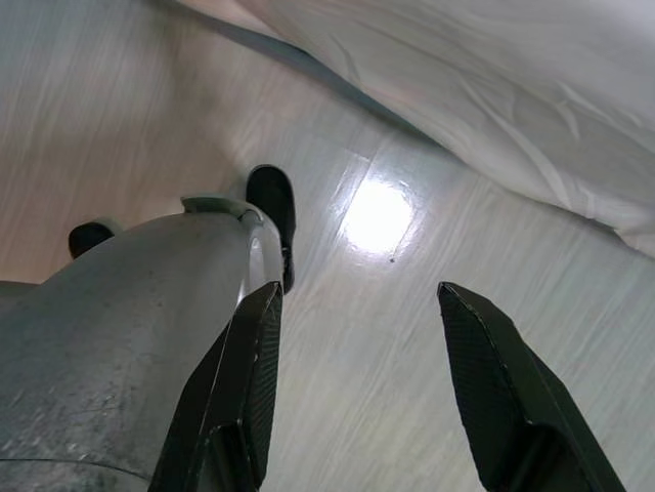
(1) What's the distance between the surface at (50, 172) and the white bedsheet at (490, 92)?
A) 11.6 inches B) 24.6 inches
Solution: B) 24.6 inches
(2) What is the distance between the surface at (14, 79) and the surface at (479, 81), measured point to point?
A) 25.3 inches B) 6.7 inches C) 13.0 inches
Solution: A) 25.3 inches
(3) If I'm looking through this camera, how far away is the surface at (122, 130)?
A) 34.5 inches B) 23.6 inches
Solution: B) 23.6 inches
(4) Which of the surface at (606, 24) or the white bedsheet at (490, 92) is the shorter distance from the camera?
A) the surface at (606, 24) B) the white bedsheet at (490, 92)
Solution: A) the surface at (606, 24)
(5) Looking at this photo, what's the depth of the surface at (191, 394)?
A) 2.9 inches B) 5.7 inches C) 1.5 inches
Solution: A) 2.9 inches
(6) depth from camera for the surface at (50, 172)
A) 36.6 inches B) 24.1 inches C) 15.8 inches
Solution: B) 24.1 inches
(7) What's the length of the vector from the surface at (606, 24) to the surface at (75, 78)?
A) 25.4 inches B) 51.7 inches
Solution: A) 25.4 inches
